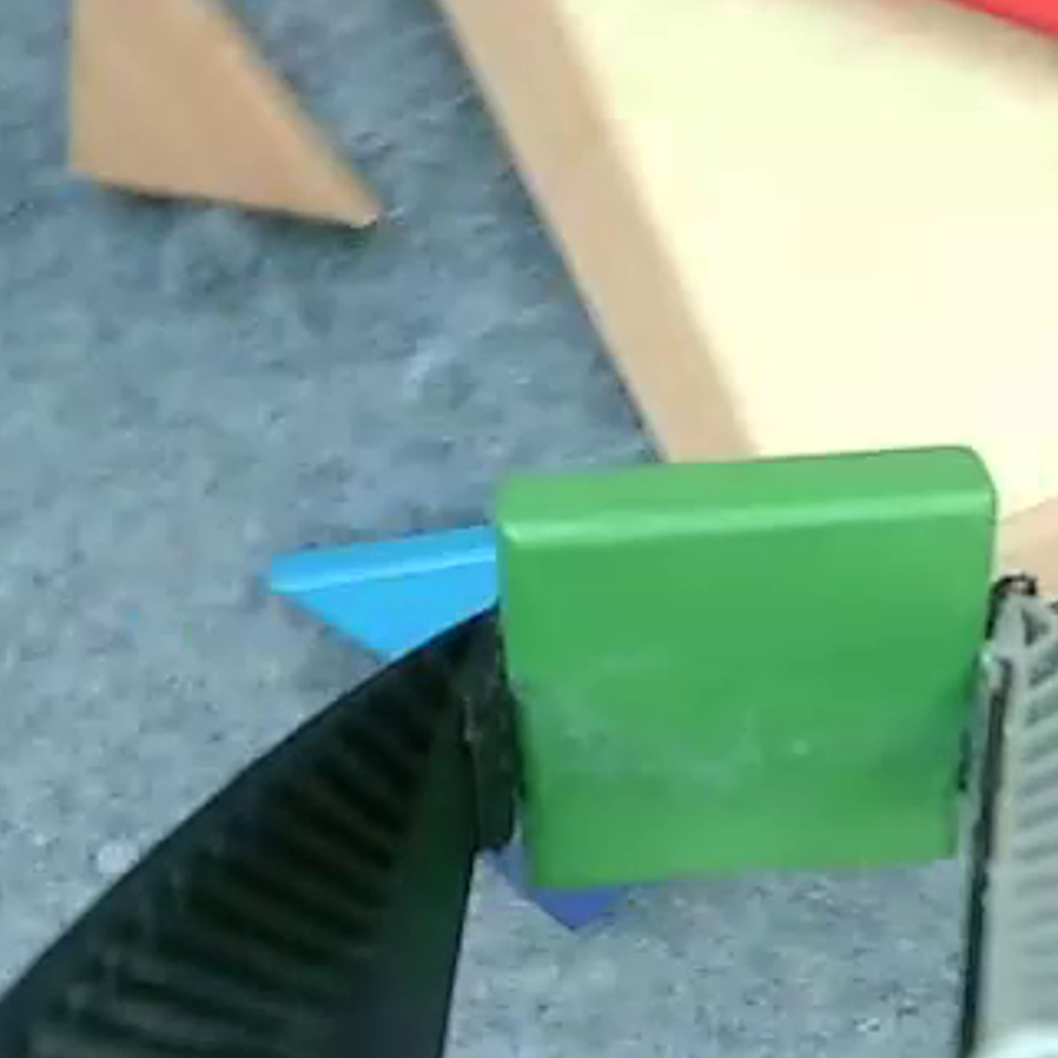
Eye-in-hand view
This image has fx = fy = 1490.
The distance of the chunky green square at column 745, row 666 from the wooden tray at column 540, row 140 is about 0.068 meters.
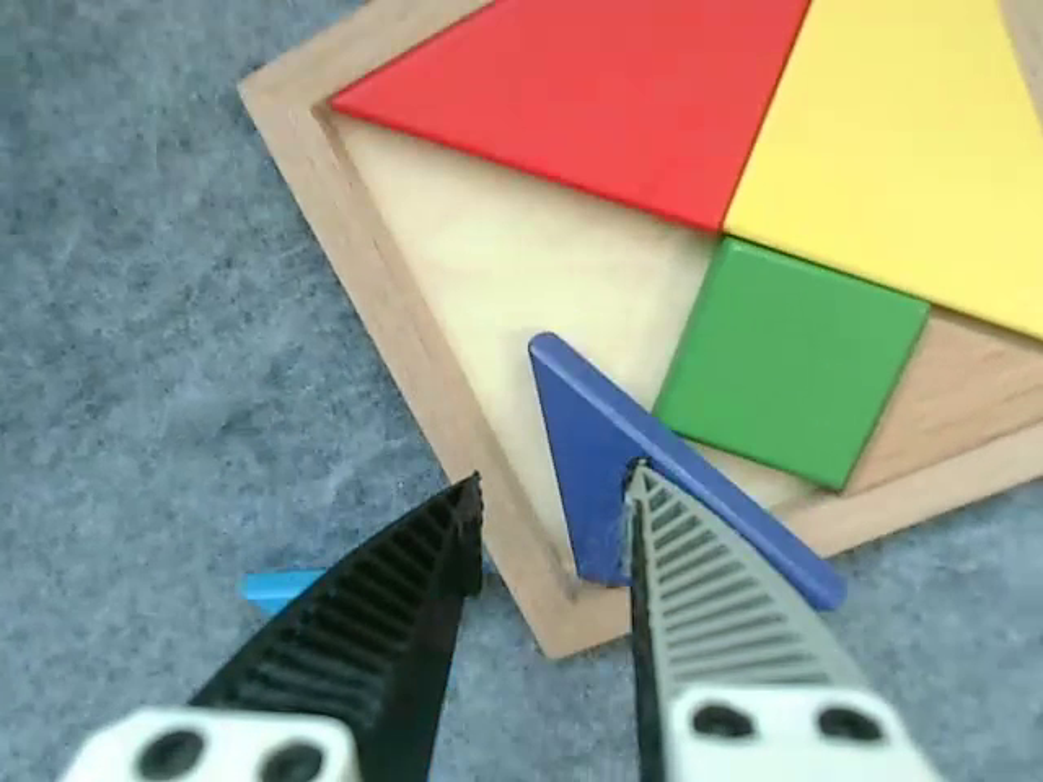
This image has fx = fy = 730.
The distance of the yellow triangle at column 897, row 132 from the red triangle at column 603, row 82 is about 0.046 meters.
